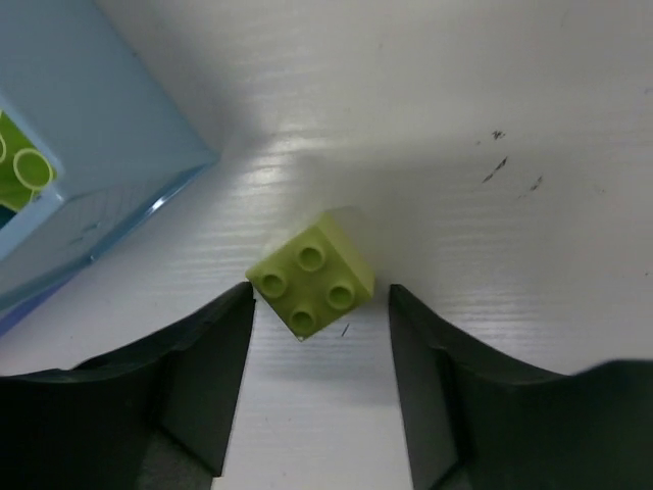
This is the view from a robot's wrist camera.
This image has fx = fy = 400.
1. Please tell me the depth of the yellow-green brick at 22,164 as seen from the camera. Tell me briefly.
Close to 12.3 centimeters.
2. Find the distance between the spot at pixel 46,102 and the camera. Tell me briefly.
That's 8.1 centimeters.
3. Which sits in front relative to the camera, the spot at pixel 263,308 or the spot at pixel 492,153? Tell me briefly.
That's the spot at pixel 492,153.
